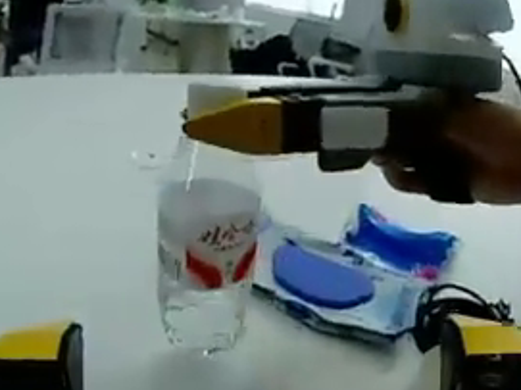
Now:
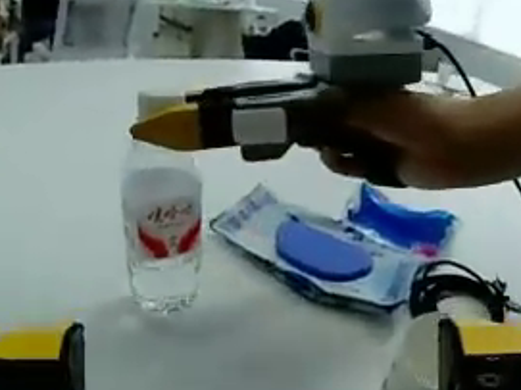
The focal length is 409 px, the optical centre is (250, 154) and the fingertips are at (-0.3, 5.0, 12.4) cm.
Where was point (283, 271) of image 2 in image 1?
[283, 300]
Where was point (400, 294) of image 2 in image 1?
[405, 322]
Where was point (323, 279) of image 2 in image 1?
[324, 307]
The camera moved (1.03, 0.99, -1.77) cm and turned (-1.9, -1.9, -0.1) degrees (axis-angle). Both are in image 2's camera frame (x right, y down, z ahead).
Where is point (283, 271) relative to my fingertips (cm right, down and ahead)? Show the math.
Same point in image 1: (283, 300)
Lens distortion: too large to triangulate
Estimated depth ≈ 37.0 cm
Right of the camera ≈ 3.1 cm
Down from the camera ≈ 10.9 cm
From the fingertips = (right, down, depth) - fingertips = (3.1, 10.9, 37.0) - (-0.3, 5.0, 12.4) = (3.4, 5.9, 24.6) cm
Is that point where the fingertips would close? no
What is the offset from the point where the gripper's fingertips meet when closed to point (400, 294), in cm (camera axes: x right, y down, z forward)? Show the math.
Same point in image 1: (405, 322)
Lens distortion: too large to triangulate
Estimated depth ≈ 33.2 cm
Right of the camera ≈ 13.5 cm
Down from the camera ≈ 12.5 cm
From the fingertips = (right, down, depth) - fingertips = (13.5, 12.5, 33.2) - (-0.3, 5.0, 12.4) = (13.8, 7.5, 20.8) cm
Is that point where the fingertips would close? no
